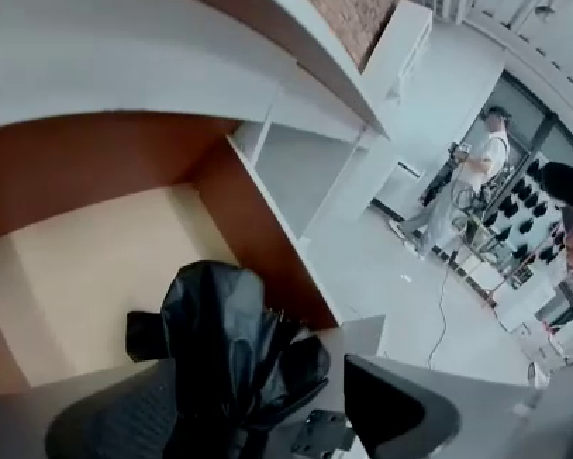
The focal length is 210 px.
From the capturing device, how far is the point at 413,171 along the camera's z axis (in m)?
1.945

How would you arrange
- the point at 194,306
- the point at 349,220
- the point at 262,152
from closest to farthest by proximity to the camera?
1. the point at 194,306
2. the point at 262,152
3. the point at 349,220

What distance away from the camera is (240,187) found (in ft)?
0.842

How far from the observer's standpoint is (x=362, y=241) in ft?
5.933

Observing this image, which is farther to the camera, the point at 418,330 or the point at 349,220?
the point at 349,220

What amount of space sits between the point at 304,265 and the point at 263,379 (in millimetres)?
141

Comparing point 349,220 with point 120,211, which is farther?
point 349,220

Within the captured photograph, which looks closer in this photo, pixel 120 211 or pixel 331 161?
pixel 120 211

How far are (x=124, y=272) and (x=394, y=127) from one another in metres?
2.911

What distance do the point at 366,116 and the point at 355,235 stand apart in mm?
1461

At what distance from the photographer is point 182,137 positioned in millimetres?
203

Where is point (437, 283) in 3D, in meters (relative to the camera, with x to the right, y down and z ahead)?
(1.707, 0.563, 2.097)

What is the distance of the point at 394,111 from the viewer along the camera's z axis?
2.269 meters

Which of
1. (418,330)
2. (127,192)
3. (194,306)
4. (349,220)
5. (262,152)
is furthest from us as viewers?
(349,220)

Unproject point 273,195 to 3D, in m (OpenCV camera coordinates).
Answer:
(-0.051, -0.141, 0.863)

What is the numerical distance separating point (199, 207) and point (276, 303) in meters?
0.173

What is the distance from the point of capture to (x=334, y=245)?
1.503m

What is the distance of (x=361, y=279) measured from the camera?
1364mm

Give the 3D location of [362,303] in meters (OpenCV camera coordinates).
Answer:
(0.463, 0.435, 1.197)

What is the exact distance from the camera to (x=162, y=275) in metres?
0.204

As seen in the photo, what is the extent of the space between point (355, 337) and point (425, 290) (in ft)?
7.015

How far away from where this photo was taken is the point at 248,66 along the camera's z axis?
15.9 centimetres

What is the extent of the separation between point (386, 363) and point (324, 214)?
1.086m
